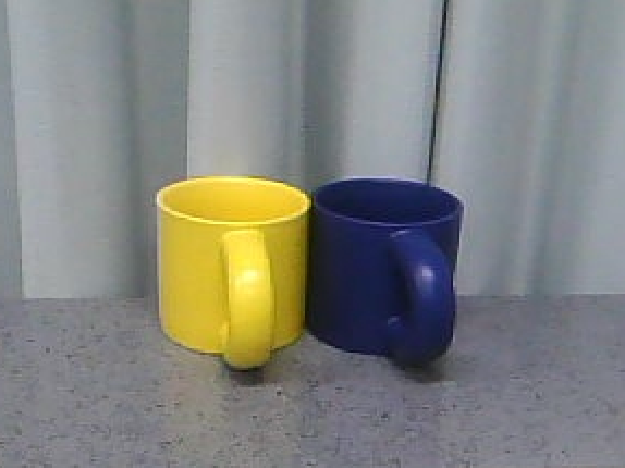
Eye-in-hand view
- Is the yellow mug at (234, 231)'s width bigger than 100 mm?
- No.
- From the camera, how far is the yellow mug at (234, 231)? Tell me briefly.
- It's 574 mm away.
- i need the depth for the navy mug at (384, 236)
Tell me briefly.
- It's roughly 579 mm from the lens.
